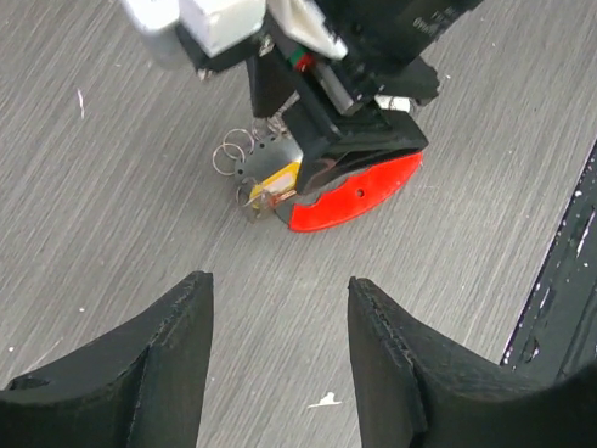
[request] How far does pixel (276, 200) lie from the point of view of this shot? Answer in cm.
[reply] Roughly 39.2 cm from the viewpoint.
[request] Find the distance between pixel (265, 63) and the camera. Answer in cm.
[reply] 26.5 cm or so.
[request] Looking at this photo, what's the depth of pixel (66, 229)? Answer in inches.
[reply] Depth: 15.3 in.
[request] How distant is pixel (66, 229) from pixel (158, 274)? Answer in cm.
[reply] ~7.8 cm
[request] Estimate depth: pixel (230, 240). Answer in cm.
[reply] 39.2 cm or so.
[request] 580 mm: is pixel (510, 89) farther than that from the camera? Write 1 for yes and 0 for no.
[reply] 0
